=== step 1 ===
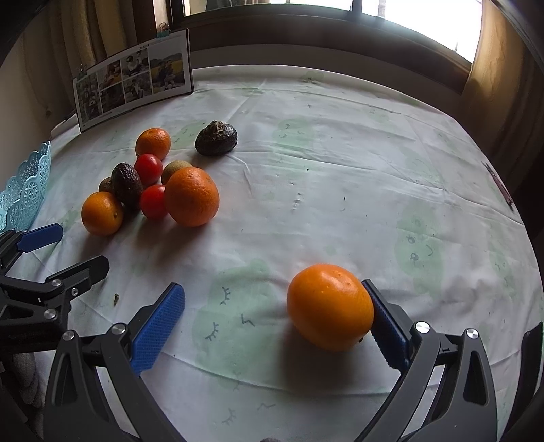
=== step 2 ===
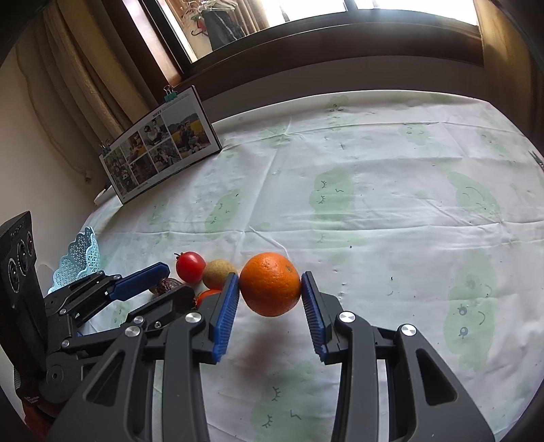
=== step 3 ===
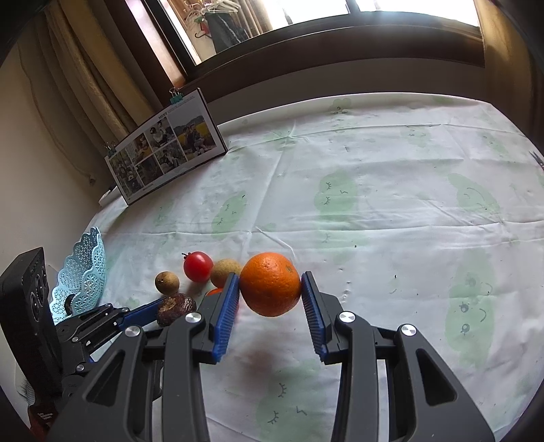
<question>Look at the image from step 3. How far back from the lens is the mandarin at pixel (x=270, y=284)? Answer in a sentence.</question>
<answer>In camera coordinates, the mandarin at pixel (x=270, y=284) has a depth of 10.9cm.</answer>
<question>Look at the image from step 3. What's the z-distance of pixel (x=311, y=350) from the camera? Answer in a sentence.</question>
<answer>The camera is separated from pixel (x=311, y=350) by 11.6cm.</answer>
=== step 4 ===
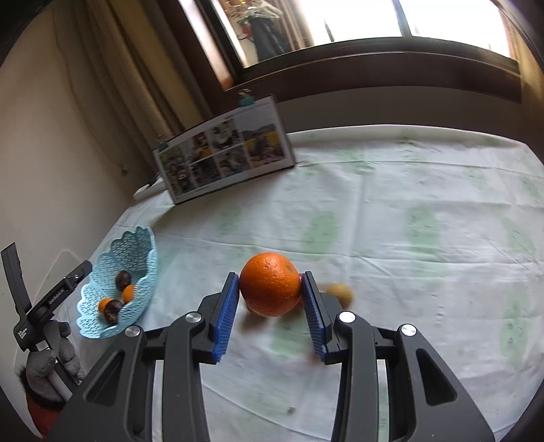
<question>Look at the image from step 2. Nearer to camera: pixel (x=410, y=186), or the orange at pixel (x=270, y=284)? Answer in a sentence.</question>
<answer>Between pixel (x=410, y=186) and the orange at pixel (x=270, y=284), the one more in the foreground is the orange at pixel (x=270, y=284).</answer>
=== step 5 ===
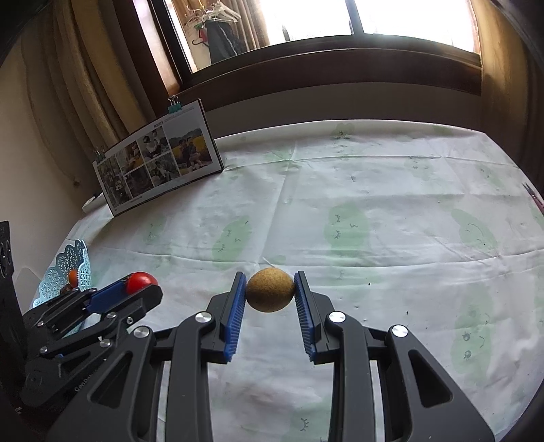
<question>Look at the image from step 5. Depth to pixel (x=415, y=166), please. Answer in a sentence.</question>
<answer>From the look of it, pixel (x=415, y=166) is 23.3cm from the camera.</answer>
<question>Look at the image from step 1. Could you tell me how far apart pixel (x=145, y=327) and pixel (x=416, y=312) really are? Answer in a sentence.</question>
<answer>The real-world distance between pixel (x=145, y=327) and pixel (x=416, y=312) is approximately 14.5cm.</answer>
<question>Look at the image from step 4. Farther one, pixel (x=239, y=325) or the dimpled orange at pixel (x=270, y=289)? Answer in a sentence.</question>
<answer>As for pixel (x=239, y=325) and the dimpled orange at pixel (x=270, y=289), the farther away is pixel (x=239, y=325).</answer>
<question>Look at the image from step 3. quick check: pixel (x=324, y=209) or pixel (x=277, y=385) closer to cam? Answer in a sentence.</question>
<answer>In the comparison between pixel (x=324, y=209) and pixel (x=277, y=385), the closer to the camera is pixel (x=277, y=385).</answer>
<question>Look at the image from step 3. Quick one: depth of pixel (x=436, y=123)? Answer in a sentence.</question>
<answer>Measured from the camera, pixel (x=436, y=123) is 21.0cm away.</answer>
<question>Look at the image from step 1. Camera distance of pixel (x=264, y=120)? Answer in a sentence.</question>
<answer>The distance between the lens and pixel (x=264, y=120) is 22.6cm.</answer>
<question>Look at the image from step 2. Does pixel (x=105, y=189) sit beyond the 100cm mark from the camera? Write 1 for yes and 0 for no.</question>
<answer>0</answer>
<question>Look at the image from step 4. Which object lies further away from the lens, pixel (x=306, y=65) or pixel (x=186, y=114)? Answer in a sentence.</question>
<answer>From the camera's viewpoint, the farther of pixel (x=306, y=65) and pixel (x=186, y=114) is pixel (x=186, y=114).</answer>
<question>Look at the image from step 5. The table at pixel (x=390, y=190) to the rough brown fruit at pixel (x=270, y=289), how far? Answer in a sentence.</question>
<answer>A string stretched from the table at pixel (x=390, y=190) to the rough brown fruit at pixel (x=270, y=289) would measure 19.3cm.</answer>
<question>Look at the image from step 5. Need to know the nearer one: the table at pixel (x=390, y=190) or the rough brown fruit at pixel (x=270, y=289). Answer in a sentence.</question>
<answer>When the table at pixel (x=390, y=190) and the rough brown fruit at pixel (x=270, y=289) are compared by distance to the camera, the closer is the rough brown fruit.</answer>
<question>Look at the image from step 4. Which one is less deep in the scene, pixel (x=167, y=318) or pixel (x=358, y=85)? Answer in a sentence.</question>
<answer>In the comparison between pixel (x=167, y=318) and pixel (x=358, y=85), the closer to the camera is pixel (x=167, y=318).</answer>
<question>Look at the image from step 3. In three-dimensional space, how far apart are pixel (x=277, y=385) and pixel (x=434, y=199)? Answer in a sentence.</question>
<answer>In the real scene, pixel (x=277, y=385) and pixel (x=434, y=199) are separated by 19.8cm, point to point.</answer>
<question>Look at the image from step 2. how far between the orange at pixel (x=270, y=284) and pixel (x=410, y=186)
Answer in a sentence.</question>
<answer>The orange at pixel (x=270, y=284) and pixel (x=410, y=186) sit about 15.8cm from each other.</answer>
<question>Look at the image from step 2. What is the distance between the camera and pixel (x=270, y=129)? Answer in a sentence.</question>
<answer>The estimated depth of pixel (x=270, y=129) from the camera is 34.3cm.</answer>
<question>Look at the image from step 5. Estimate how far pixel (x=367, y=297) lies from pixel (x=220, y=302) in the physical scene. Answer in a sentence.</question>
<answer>The straight-line distance between pixel (x=220, y=302) and pixel (x=367, y=297) is 11.3cm.</answer>
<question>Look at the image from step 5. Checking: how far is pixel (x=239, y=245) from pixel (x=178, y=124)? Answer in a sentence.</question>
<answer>A straight line from pixel (x=239, y=245) to pixel (x=178, y=124) would be 26.2cm long.</answer>
